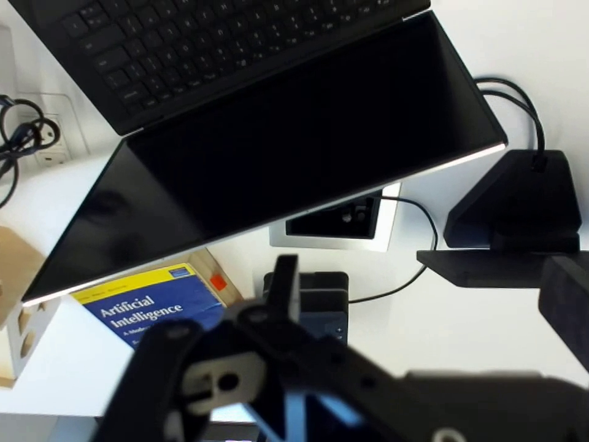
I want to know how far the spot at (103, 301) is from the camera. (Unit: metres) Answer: 0.574
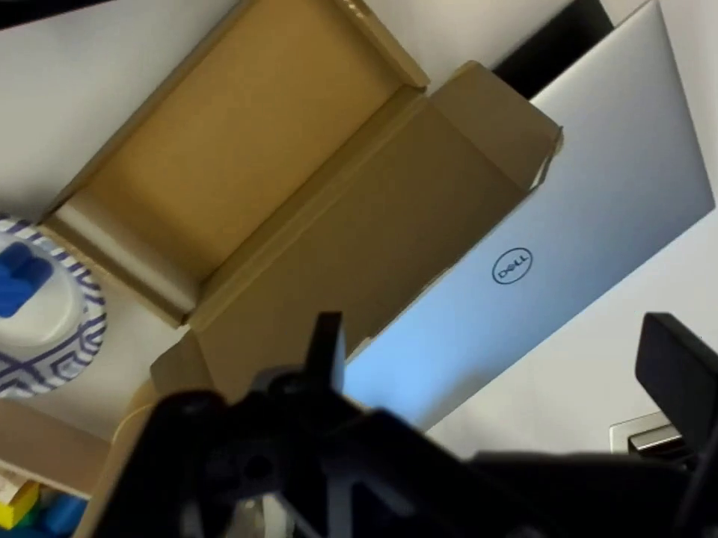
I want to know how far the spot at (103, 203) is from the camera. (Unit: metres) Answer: 0.404
